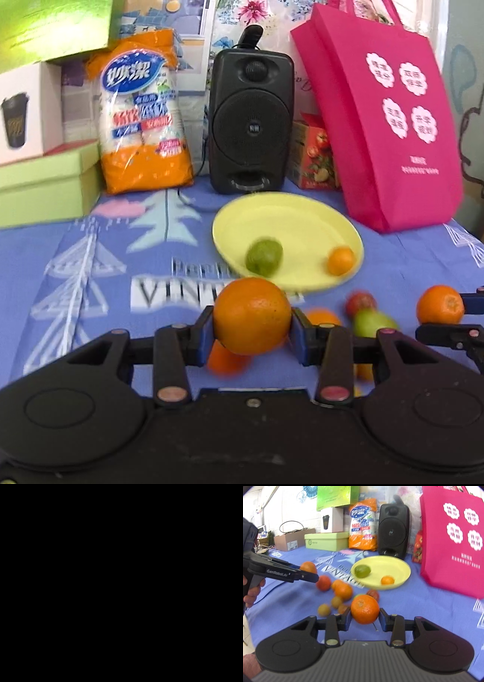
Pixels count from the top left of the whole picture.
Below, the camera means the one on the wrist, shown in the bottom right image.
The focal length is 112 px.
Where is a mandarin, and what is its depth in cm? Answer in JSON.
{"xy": [365, 609], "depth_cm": 12.0}
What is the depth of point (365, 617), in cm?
11.9
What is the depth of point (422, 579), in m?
0.312
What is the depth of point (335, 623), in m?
0.081
